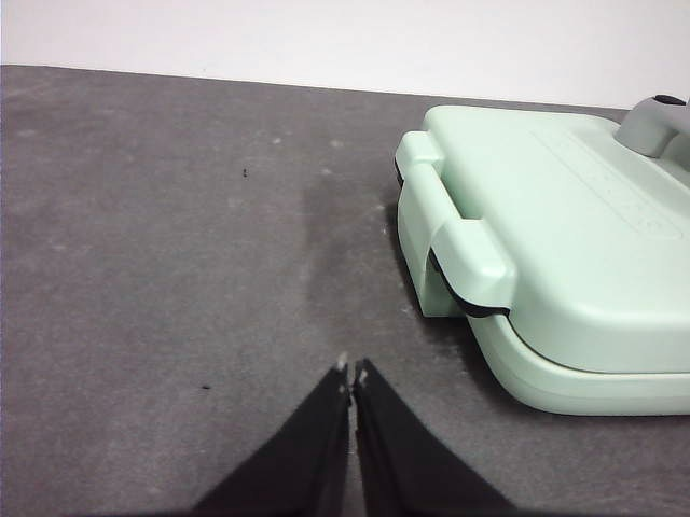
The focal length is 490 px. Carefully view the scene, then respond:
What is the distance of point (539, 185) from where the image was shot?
0.285 metres

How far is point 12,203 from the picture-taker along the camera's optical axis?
1.214 feet

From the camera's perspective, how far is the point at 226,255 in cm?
34.5

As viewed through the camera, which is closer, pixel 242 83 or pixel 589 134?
pixel 589 134

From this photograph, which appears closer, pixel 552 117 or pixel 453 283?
pixel 453 283

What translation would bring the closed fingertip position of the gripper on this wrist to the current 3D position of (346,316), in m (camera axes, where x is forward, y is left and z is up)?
(0.184, 0.005, -0.006)

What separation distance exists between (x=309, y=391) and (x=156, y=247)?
16.4 centimetres

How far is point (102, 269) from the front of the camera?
1.045ft

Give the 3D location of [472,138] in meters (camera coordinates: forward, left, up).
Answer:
(0.339, -0.083, 0.083)

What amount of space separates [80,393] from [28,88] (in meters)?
0.481

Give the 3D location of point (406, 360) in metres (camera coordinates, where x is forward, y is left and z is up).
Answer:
(0.283, -0.031, -0.059)

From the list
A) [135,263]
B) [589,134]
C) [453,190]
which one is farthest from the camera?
[589,134]

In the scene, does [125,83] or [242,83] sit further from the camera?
[242,83]

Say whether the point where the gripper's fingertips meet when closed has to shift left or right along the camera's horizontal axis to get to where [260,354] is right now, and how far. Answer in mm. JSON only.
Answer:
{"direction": "left", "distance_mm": 53}

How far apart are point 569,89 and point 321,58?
1.223 ft

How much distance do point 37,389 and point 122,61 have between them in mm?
526

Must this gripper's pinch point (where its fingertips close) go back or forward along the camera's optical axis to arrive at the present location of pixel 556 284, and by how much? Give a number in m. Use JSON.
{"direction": "forward", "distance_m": 0.089}

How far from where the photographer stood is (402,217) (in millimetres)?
347

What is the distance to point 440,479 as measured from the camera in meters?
0.072

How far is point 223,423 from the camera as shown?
0.236 meters

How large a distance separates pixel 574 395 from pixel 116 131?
1.541ft

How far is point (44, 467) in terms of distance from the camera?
210mm

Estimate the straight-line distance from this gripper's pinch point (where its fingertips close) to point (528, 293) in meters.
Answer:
0.124

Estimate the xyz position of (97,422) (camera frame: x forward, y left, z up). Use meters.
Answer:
(0.230, 0.119, -0.077)

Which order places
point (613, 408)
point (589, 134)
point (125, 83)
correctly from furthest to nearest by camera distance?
point (125, 83) > point (589, 134) > point (613, 408)

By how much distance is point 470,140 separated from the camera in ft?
1.099

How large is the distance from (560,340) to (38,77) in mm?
670
